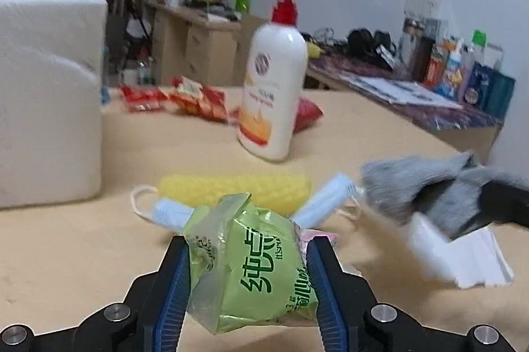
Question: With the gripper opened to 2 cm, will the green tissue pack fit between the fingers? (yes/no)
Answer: No.

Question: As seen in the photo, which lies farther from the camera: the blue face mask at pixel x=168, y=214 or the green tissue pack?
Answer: The blue face mask.

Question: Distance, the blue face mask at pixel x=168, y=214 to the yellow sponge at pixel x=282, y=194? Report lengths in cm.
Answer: About 7.6 cm.

